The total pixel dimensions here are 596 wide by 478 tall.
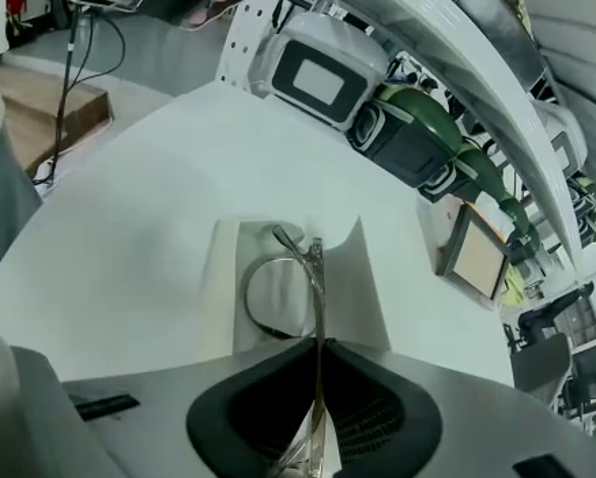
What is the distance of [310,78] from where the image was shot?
0.44 meters

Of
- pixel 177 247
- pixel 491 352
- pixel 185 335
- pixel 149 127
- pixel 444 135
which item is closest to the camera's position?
pixel 185 335

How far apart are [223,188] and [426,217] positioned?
30.5cm

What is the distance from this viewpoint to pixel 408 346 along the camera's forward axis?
158 millimetres

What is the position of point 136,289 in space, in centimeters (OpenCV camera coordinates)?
(-9.6, 3.0, 10.7)

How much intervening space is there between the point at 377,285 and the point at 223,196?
157 millimetres

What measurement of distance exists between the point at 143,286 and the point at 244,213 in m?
0.09

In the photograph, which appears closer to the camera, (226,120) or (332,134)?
(226,120)

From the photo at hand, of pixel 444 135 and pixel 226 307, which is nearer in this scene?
pixel 226 307

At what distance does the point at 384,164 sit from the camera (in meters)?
0.53

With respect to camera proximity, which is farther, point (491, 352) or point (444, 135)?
point (444, 135)

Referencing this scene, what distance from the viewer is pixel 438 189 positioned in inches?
21.81

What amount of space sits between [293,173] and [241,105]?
13.2cm

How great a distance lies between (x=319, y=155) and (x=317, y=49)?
0.37 meters

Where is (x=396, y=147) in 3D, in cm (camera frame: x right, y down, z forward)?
(25.5, -24.2, 47.4)

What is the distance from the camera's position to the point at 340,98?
0.47 metres

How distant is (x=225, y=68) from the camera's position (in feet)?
0.89

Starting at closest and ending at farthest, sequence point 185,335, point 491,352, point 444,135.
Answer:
point 185,335, point 491,352, point 444,135

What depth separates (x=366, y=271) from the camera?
12.2 centimetres

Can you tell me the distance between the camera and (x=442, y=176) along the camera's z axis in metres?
0.53

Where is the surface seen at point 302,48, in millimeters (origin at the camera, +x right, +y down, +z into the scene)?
(-2, -458, 388)

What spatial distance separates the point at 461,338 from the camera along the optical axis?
0.19 meters

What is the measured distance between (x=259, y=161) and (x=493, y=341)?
409mm
